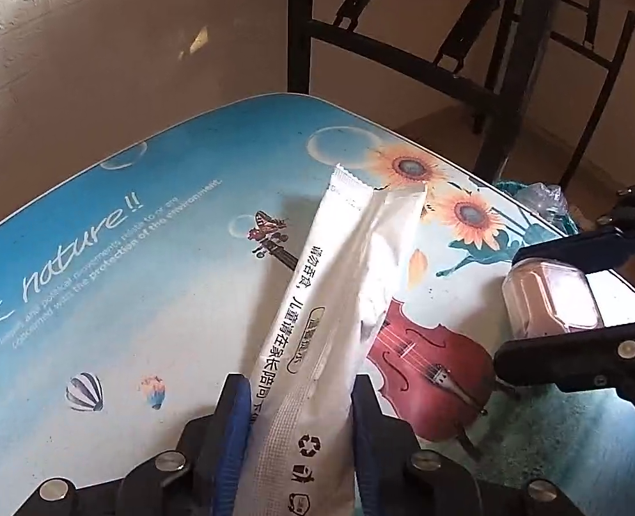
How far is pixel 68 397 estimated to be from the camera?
120mm

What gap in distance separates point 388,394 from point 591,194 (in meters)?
1.40

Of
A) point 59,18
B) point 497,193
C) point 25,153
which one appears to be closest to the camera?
point 497,193

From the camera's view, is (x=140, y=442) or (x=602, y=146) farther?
(x=602, y=146)

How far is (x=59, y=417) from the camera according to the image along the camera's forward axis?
0.11 meters

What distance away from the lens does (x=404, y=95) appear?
3.593ft

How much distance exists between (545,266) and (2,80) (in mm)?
649

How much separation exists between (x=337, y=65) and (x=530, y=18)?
608 millimetres

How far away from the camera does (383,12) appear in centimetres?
78.7

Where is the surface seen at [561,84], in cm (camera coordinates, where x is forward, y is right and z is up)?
(112.1, 88.3, 64.0)

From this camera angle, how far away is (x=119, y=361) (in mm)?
132

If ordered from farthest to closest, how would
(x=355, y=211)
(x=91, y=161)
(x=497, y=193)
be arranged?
(x=91, y=161)
(x=497, y=193)
(x=355, y=211)

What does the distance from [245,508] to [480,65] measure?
1.43 meters

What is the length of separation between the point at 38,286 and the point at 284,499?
15.1 cm

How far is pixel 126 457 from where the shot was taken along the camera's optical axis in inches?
4.24

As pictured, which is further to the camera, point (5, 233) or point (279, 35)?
point (279, 35)

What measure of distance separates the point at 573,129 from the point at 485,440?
150.3cm

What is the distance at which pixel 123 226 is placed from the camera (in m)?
0.18

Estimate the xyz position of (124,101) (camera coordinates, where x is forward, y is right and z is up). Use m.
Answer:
(0.563, -0.316, 0.267)

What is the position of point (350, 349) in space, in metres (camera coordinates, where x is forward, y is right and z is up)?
(0.117, 0.010, -0.028)

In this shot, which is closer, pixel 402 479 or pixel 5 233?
pixel 402 479

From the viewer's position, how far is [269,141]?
9.33 inches

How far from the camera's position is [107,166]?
221 millimetres
